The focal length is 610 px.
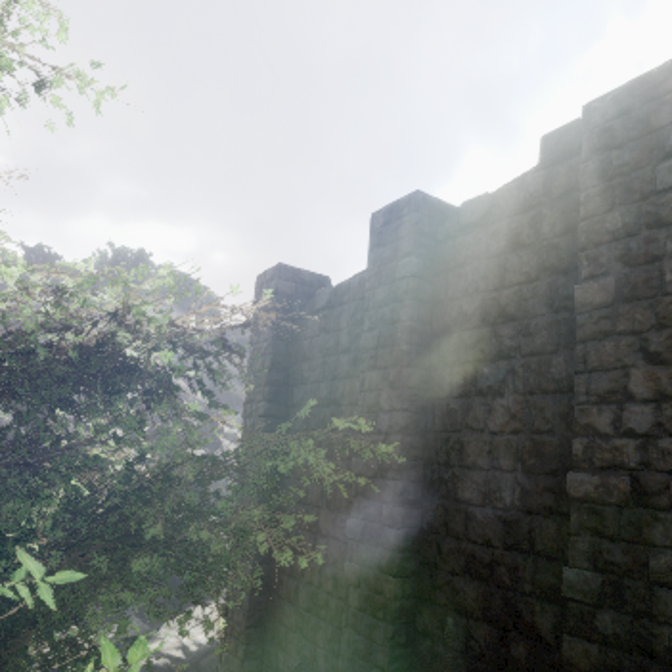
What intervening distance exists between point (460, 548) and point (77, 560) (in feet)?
17.4

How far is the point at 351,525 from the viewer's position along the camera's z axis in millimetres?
9231

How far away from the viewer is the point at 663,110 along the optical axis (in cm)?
596

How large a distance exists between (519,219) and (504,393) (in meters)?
2.26

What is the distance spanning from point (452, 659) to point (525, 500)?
7.91ft

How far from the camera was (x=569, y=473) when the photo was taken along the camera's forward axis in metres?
5.90

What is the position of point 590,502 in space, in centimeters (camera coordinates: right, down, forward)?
(250, 163, 561)

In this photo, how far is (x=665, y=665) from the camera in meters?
4.60

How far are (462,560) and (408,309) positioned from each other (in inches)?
144

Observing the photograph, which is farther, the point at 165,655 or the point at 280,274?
the point at 165,655

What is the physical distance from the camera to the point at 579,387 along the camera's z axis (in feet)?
19.9

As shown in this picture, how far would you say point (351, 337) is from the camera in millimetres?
11209

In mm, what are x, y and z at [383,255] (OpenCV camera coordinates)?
(786, -1226, 9961)

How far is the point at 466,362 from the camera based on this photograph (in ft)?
27.2

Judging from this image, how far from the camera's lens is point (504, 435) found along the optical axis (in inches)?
291

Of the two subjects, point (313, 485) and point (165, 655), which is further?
point (165, 655)

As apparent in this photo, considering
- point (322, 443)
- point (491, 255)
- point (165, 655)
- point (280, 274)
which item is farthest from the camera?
point (165, 655)

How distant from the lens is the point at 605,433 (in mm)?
5663

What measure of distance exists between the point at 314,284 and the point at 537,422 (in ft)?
26.2

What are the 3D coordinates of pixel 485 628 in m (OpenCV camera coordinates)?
(1.82, 3.60, 6.95)

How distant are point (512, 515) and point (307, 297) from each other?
808 cm

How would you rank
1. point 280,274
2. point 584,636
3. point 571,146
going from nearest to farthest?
point 584,636 → point 571,146 → point 280,274
